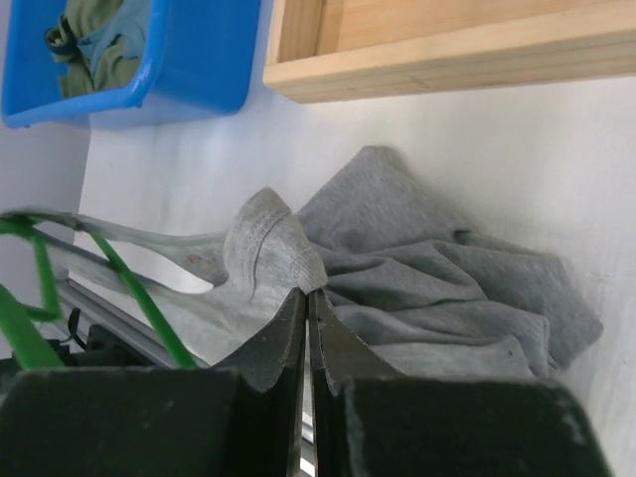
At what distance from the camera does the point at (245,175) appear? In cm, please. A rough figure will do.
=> 41
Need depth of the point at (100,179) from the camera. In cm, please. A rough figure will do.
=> 61
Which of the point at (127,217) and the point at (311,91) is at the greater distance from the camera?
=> point at (127,217)
